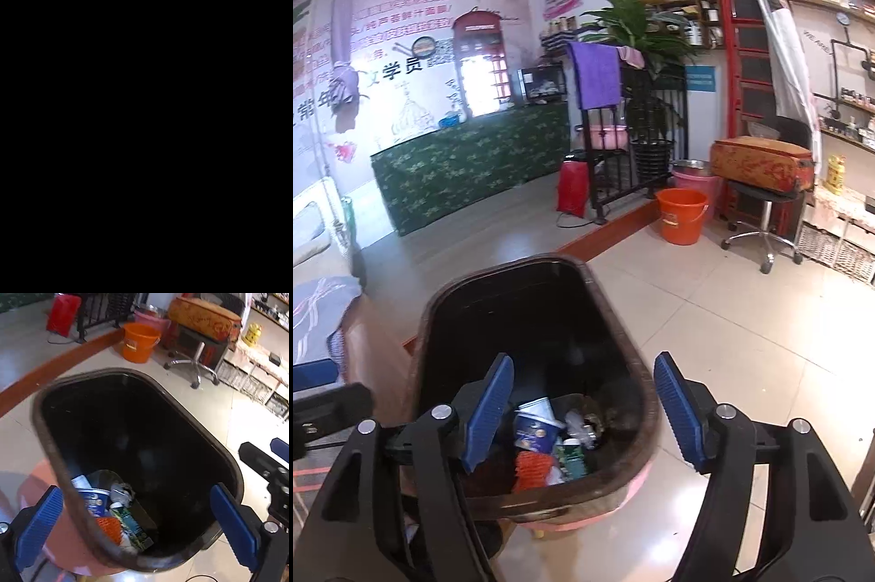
Q1. From this vantage point, how far off is the green carton at pixel <132, 526>, in meters?
A1. 0.414 metres

Q2. From this vantage point, how far off is the spot at <253, 336>, in meters?
A2. 1.414 metres

Q3. From this vantage point, how far off is the blue-and-white paper cup at pixel <94, 498>, in meters?
A3. 0.419 metres

